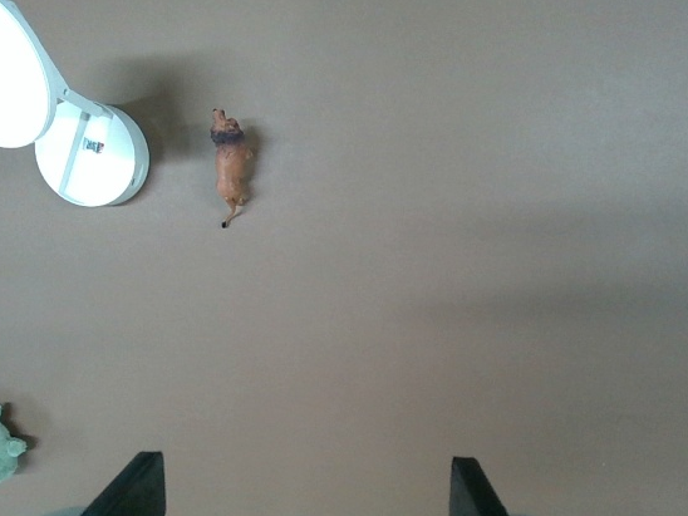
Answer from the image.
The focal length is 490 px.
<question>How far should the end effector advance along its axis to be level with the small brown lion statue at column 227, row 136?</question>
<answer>13.9 inches along the approach axis.</answer>
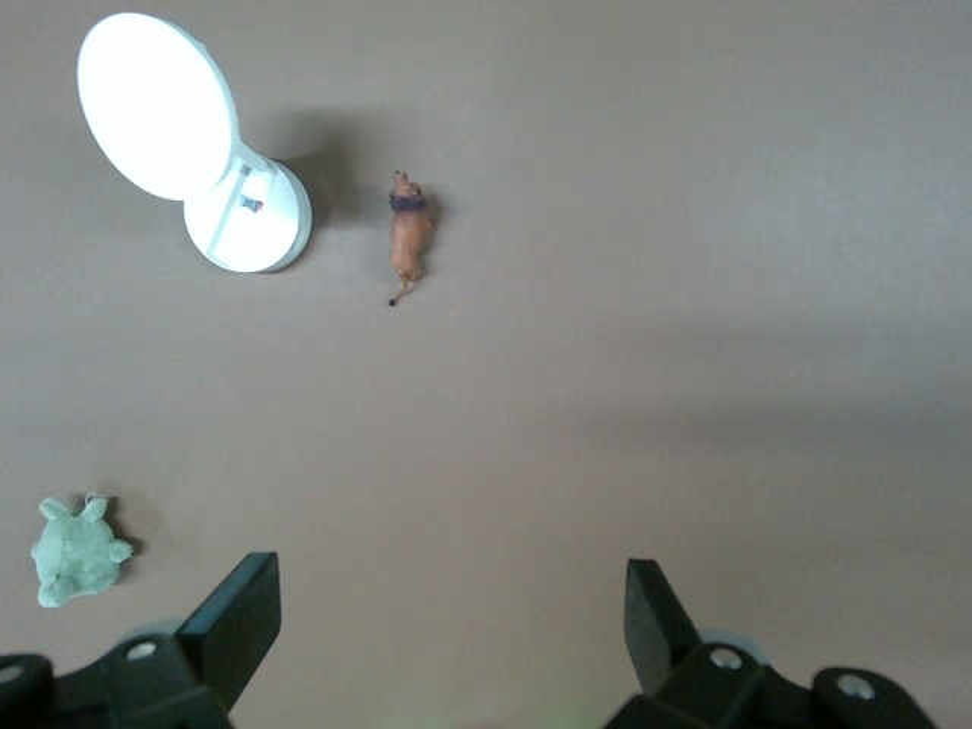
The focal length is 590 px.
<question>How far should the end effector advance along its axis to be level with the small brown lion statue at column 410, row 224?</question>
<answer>15.8 inches along the approach axis.</answer>
